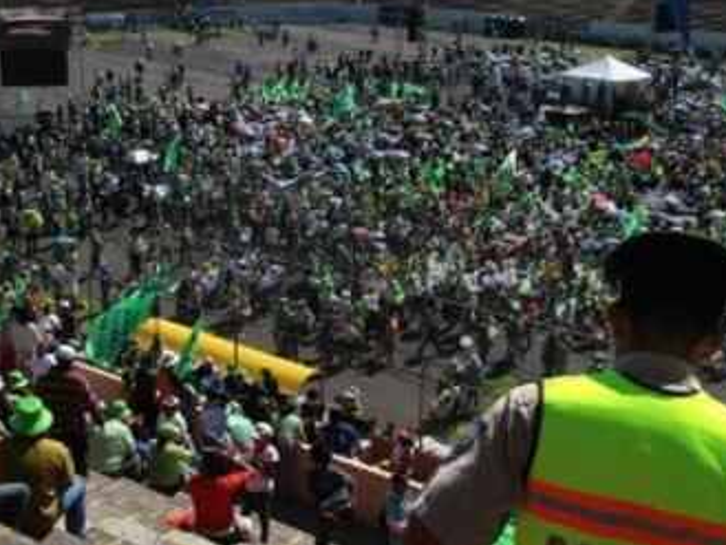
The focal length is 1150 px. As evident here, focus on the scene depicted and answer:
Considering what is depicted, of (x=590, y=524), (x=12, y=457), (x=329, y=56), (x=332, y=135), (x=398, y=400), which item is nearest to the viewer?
(x=590, y=524)

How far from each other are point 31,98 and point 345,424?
32568 millimetres

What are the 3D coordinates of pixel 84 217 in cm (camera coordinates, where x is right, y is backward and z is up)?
(-660, -2695, 131)

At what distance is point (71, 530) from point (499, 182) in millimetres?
20302

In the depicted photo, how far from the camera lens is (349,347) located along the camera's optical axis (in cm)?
1977

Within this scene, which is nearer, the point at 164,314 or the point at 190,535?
the point at 190,535

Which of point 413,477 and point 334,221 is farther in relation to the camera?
point 334,221

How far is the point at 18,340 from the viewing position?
532 inches

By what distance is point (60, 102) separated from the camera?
42.4 meters

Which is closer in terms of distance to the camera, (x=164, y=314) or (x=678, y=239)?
(x=678, y=239)

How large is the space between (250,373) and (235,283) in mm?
4867

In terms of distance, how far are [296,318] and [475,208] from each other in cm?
761

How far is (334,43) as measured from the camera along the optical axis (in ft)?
206

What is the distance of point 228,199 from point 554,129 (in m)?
15.1

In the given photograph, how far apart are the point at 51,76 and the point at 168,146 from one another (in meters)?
6.08

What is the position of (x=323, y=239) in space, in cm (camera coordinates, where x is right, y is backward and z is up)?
(-86, -2470, 71)

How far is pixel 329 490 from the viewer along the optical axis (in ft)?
37.3

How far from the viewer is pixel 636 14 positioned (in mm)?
67282

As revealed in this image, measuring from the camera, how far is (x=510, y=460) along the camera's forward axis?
8.39 feet

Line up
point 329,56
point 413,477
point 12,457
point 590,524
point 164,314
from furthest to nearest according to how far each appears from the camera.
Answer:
point 329,56, point 164,314, point 413,477, point 12,457, point 590,524

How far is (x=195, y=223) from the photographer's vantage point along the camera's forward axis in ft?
87.1

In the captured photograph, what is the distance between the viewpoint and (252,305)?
21501mm

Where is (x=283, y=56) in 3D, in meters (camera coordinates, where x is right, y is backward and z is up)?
(-4.00, -57.78, 10.84)
